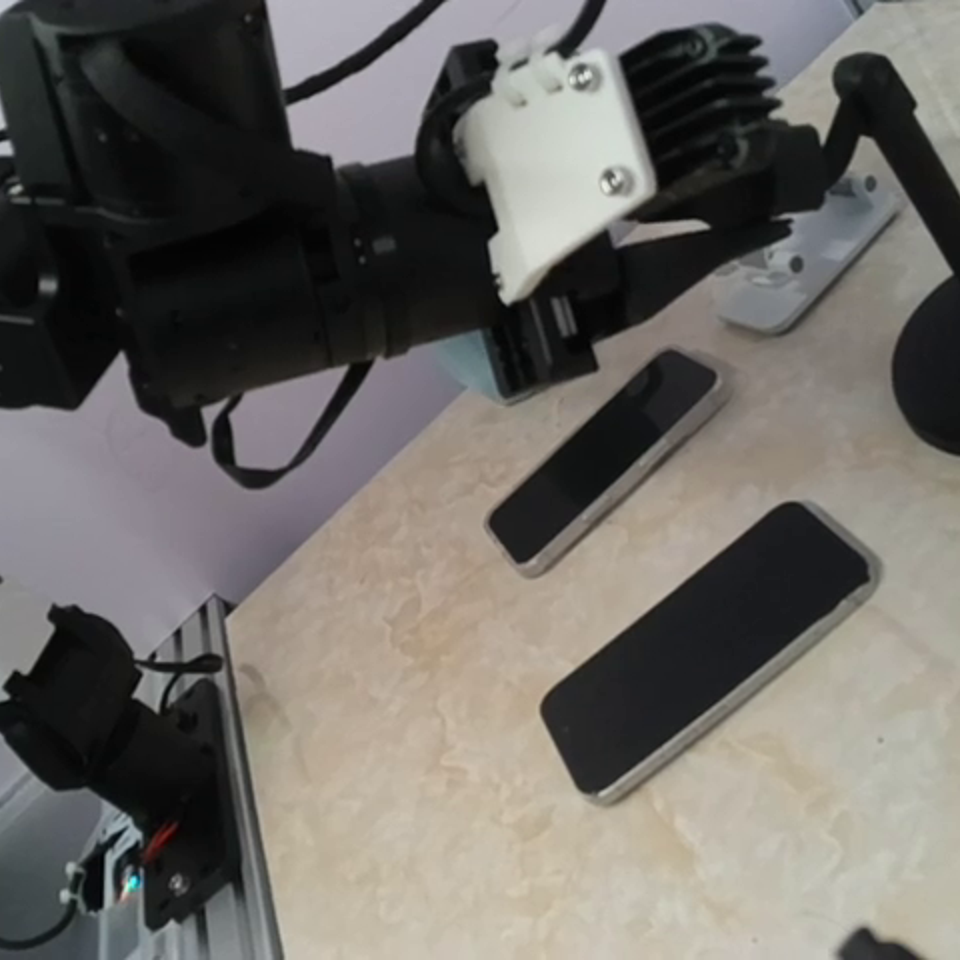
What's the distance to the phone seen at (705, 651) from the camera position in millimeters? Roughly is fine. Reply in plain English. -> It's roughly 399 mm from the lens.
Compute the real length of the phone seen at (705, 651). Give it in millimeters. Roughly is fine. Reply in plain English. -> Approximately 148 mm.
